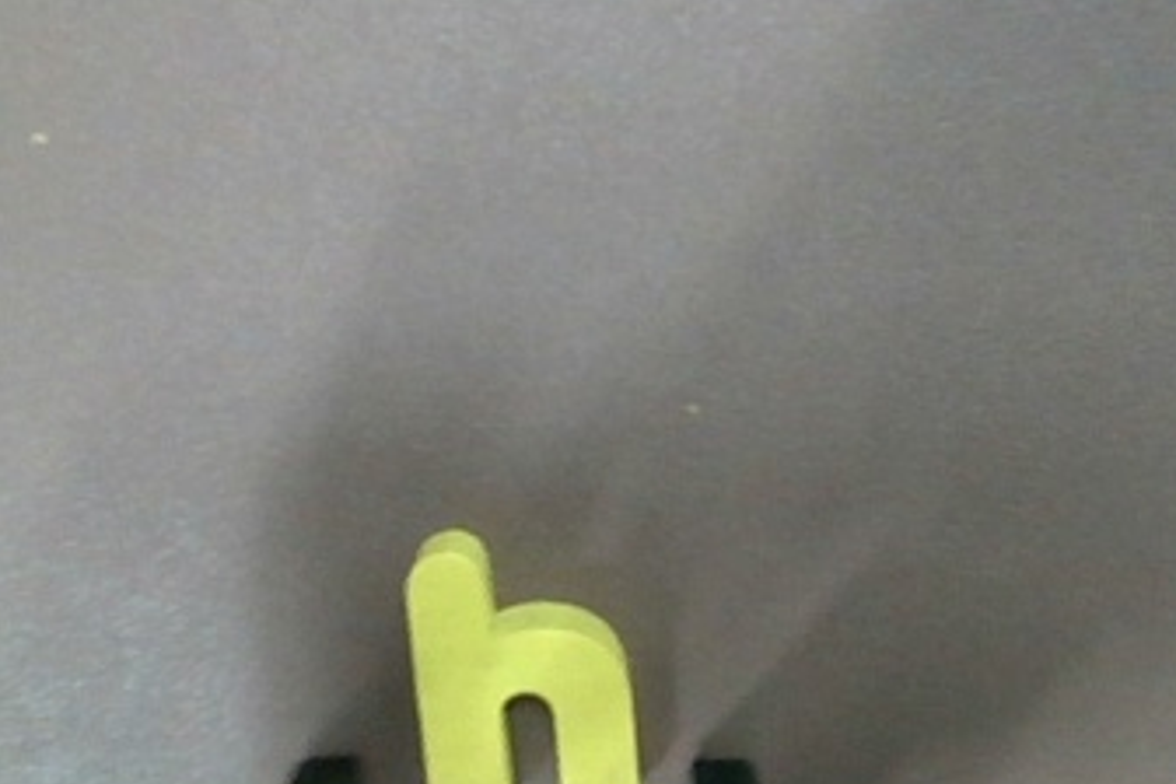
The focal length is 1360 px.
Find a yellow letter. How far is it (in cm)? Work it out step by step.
Position in the image: (481, 656)
Endpoints: (416, 697), (628, 675)
Apparent span = sqrt((628 - 416)**2 + (697 - 675)**2) = 213 px
True span ~ 2.3 cm
Distance from the camera = focal length * true span / apparent span = 1360 * 2.3 / 213 = 14.7 cm
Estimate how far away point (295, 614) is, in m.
0.154
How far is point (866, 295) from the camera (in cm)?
14.9
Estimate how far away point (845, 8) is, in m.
0.146
